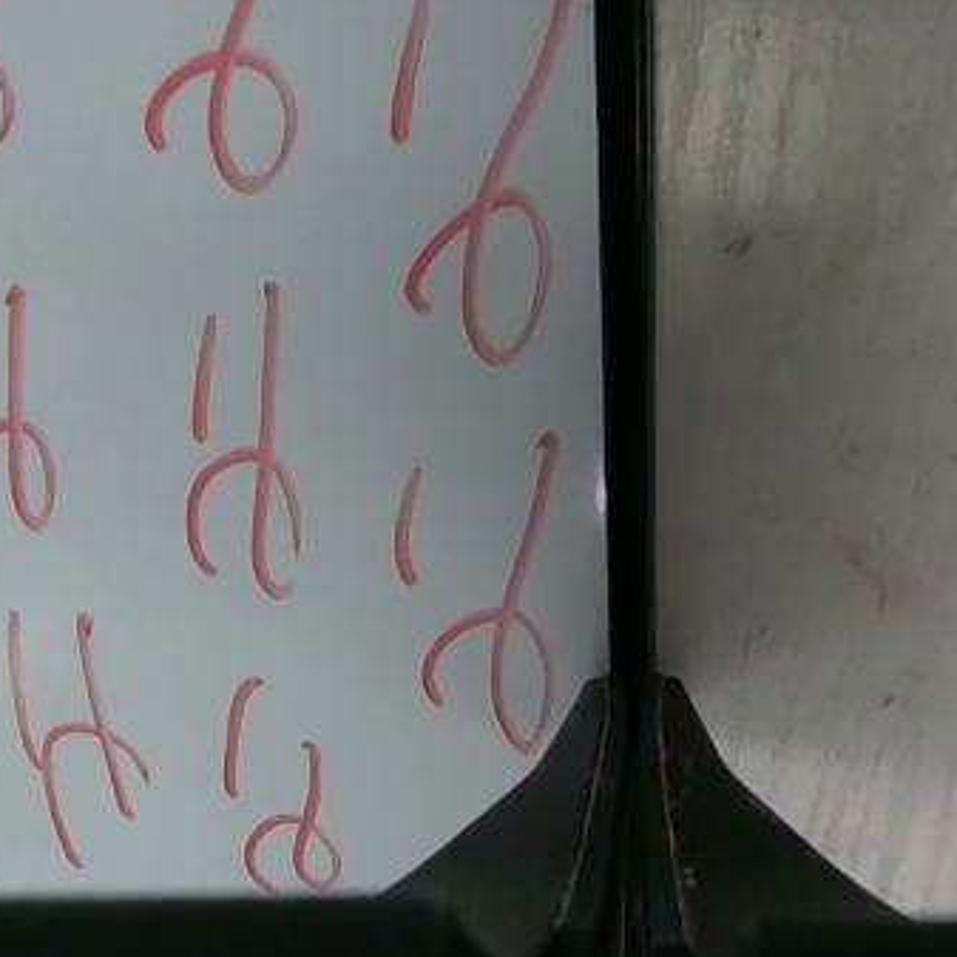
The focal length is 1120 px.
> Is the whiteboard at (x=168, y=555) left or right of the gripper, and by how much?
Left 6.6 cm.
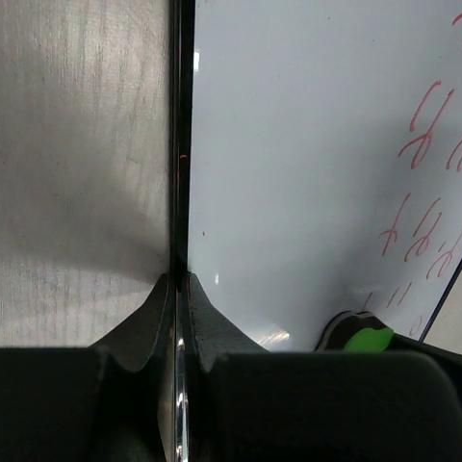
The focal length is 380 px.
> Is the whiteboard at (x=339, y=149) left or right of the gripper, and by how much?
Right 6.3 cm.
